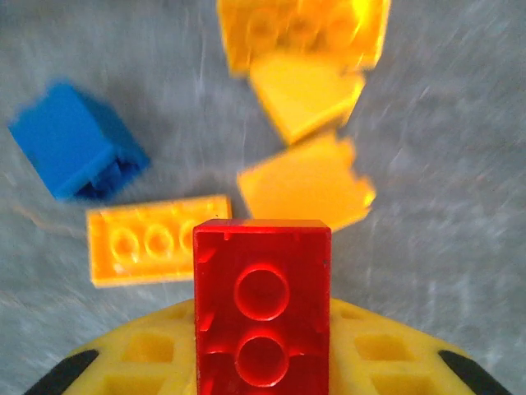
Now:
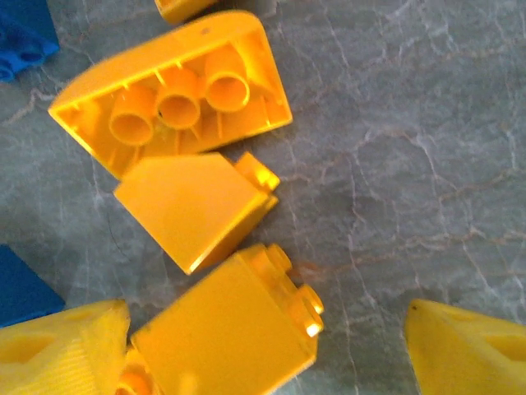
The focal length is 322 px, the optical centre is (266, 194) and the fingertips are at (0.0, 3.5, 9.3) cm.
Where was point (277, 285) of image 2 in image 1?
[351, 167]
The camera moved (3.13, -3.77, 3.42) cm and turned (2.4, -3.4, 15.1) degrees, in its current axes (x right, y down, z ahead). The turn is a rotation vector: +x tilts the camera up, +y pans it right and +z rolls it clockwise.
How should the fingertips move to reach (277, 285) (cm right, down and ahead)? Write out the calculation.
Match in image 1: (351, 167)
Lens distortion: small
Corrected for the turn = (351, 167) rotated by (-2.4, 3.4, -15.1) degrees = (363, 156)
Shift in y = 156 - 285 = -129 px
Pixels from centre = 156 - 194 = -38 px
Depth = (focal length * move down - pixels from centre * move ahead) / shift = (322 * (-3.77) - (-38) * 3.42) / (-129) = (-1213.94 - (-129.96)) / (-129) = -1083.98 / (-129) = 8.4 cm
Right of the camera = (x - centre x) * depth / focal length = (277 - 266) * 8.4 / 322 = 0.3 cm
Down from the camera = (y - centre y) * depth / focal length = (285 - 194) * 8.4 / 322 = 2.4 cm
Offset = (right, down, depth) - fingertips = (0.3, 2.4, 8.4) - (0.0, 3.5, 9.3) = (0.3, -1.1, -0.9) cm
Is that point where the fingertips would close? maybe
